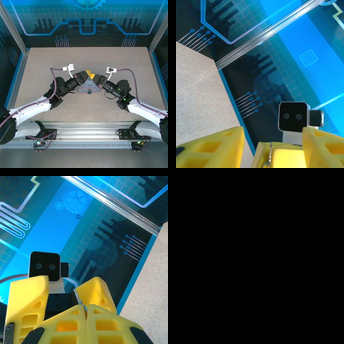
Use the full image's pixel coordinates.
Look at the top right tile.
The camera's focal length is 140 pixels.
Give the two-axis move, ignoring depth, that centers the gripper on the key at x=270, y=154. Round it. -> 0 centimetres to the left and 2 centimetres down
